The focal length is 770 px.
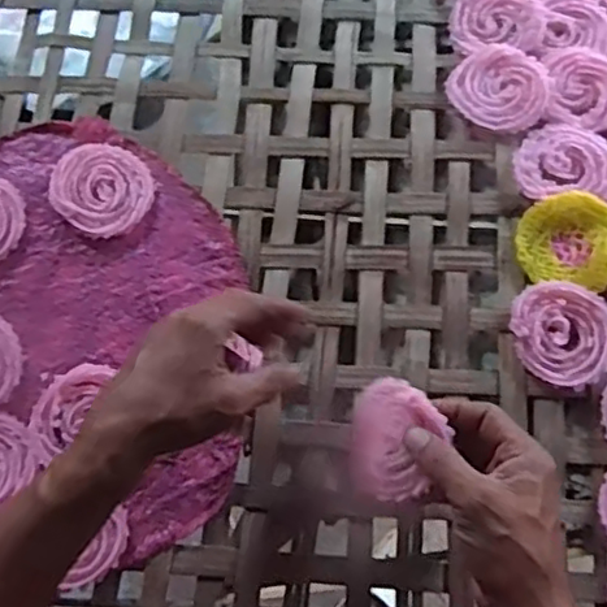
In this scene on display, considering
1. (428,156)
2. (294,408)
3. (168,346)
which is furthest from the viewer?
(428,156)

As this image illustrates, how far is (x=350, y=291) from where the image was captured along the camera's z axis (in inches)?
22.64

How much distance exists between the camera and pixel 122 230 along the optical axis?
580mm

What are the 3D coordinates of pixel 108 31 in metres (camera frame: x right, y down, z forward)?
(-0.161, -0.225, 0.642)

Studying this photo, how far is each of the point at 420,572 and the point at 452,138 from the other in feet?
1.069

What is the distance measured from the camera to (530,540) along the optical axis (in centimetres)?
41.9

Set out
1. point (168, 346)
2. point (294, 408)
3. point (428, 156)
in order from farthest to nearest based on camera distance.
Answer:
1. point (428, 156)
2. point (294, 408)
3. point (168, 346)

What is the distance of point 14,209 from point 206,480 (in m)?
0.251

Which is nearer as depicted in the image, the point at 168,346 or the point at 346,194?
the point at 168,346

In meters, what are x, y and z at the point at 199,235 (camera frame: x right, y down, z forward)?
(-0.078, -0.051, 0.584)

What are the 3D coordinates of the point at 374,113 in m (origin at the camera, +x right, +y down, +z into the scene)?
(0.057, -0.151, 0.620)

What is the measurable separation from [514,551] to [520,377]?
162 mm

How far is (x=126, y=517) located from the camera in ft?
1.712

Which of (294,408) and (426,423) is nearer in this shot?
(426,423)

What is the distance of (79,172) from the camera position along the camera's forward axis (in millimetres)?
589

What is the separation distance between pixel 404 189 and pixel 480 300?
10.4 centimetres

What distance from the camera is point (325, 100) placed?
0.623 meters

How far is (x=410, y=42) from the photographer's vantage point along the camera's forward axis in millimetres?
645

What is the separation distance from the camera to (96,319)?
0.564 m

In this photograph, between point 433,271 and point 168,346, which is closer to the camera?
point 168,346

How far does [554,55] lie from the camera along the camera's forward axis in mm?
621

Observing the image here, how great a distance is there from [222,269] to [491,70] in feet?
0.875

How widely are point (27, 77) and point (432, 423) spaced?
0.425 metres
